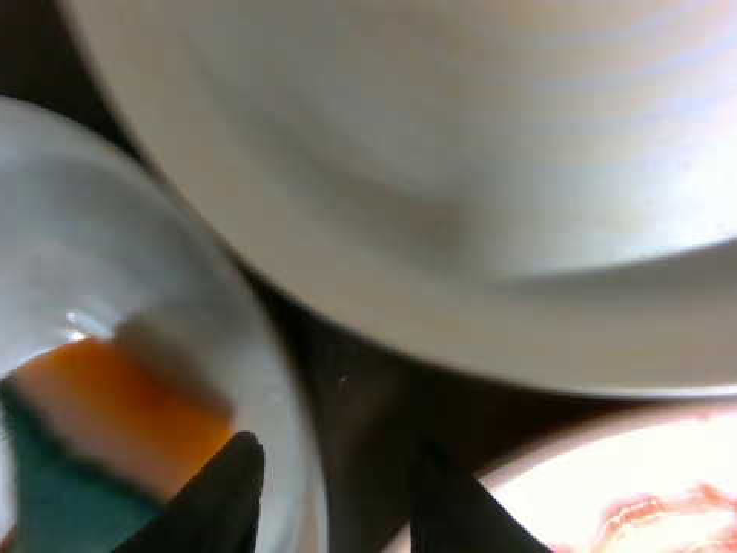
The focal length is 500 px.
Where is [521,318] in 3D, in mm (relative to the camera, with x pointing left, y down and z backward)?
(-31, 9, -105)

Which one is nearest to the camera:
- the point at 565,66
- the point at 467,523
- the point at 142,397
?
the point at 467,523

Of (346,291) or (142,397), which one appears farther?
(142,397)

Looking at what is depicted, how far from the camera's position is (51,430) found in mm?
105

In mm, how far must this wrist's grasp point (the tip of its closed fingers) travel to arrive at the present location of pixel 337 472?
38

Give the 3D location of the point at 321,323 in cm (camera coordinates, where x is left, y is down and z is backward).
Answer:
(1.2, 1.1, -12.2)

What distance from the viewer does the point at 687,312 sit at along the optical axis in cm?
9.6

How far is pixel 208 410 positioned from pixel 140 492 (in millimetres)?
30

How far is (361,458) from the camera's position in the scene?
0.126m

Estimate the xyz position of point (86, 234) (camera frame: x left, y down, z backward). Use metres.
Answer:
(0.080, -0.012, -0.135)

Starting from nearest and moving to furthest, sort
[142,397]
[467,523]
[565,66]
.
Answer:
1. [467,523]
2. [565,66]
3. [142,397]

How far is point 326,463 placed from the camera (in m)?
0.129

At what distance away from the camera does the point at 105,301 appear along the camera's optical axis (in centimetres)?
13.7

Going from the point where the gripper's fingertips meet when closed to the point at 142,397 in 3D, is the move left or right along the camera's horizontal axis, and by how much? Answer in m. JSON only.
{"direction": "left", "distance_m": 0.051}

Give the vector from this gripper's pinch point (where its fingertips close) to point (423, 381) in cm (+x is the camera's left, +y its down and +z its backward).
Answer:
(-2.0, -1.0, -2.3)

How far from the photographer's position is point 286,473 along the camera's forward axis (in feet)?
0.421

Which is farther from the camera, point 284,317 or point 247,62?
point 284,317

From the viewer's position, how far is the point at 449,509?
0.217 feet

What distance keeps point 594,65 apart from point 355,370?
81mm

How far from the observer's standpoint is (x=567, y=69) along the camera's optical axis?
9.3 centimetres

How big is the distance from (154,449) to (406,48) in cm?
10.3

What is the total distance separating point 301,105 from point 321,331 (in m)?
0.053

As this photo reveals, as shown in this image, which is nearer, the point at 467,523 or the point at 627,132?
the point at 467,523

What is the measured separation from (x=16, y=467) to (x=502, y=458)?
0.364ft

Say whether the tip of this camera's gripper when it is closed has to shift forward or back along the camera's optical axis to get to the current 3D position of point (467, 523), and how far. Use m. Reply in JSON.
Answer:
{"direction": "back", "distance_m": 0.032}

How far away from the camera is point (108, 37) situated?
92 millimetres

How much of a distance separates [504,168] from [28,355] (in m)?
0.149
